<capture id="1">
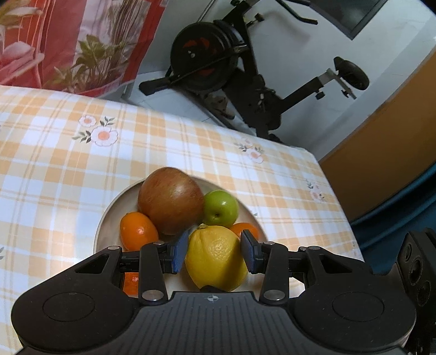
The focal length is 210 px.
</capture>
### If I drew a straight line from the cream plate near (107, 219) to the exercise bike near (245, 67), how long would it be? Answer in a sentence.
Measured point to point, the cream plate near (107, 219) and the exercise bike near (245, 67) are 109.2 centimetres apart.

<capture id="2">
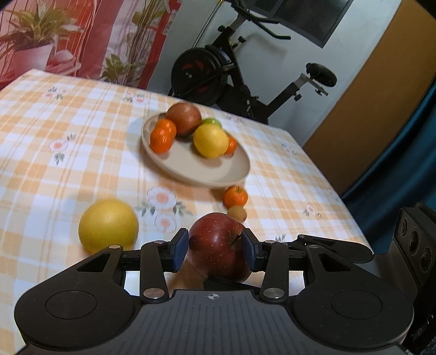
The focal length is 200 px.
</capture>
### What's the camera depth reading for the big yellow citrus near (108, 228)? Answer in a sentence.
Relative to the camera, the big yellow citrus near (108, 228) sits at a depth of 14.8 centimetres.

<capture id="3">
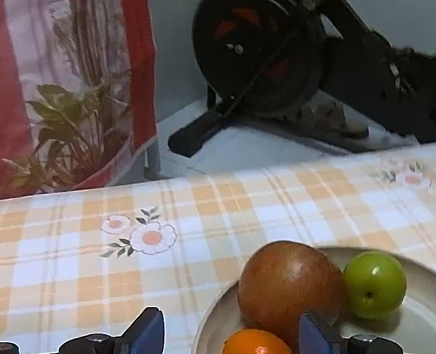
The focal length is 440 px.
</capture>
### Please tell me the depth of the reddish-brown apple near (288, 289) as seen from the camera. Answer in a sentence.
The photo places the reddish-brown apple near (288, 289) at a depth of 24.3 centimetres.

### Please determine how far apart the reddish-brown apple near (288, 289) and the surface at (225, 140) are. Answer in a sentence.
Measured in 3D, the distance from the reddish-brown apple near (288, 289) to the surface at (225, 140) is 122.0 centimetres.

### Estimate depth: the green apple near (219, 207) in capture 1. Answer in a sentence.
The estimated depth of the green apple near (219, 207) in capture 1 from the camera is 21.4 centimetres.

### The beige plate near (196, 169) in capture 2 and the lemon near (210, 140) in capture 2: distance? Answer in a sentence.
Taking depth into account, the beige plate near (196, 169) in capture 2 and the lemon near (210, 140) in capture 2 are 5.1 centimetres apart.

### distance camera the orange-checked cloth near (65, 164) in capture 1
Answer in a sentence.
The photo places the orange-checked cloth near (65, 164) in capture 1 at a depth of 19.2 centimetres.

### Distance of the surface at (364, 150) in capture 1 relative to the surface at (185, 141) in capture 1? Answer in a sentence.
The direct distance between the surface at (185, 141) in capture 1 and the surface at (364, 150) in capture 1 works out to 69.0 centimetres.

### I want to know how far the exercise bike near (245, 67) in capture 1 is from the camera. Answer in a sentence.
The depth of the exercise bike near (245, 67) in capture 1 is 101.3 centimetres.

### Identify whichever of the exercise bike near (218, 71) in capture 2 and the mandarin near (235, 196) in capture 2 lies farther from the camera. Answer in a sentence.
Between the mandarin near (235, 196) in capture 2 and the exercise bike near (218, 71) in capture 2, the one that lies farther from the camera is the exercise bike.

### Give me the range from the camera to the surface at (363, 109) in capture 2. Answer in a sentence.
The photo places the surface at (363, 109) in capture 2 at a depth of 67.0 centimetres.

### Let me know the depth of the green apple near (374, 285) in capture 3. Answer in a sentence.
Seen from the camera, the green apple near (374, 285) in capture 3 lies at a depth of 25.9 centimetres.

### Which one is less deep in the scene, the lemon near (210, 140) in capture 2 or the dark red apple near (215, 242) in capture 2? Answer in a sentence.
Looking at the lemon near (210, 140) in capture 2 and the dark red apple near (215, 242) in capture 2, the camera sits closer to the dark red apple.

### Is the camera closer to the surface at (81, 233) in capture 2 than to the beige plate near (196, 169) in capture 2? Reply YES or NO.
YES

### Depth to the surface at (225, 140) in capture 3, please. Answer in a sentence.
Along the camera's viewing axis, the surface at (225, 140) in capture 3 is 144.9 centimetres out.

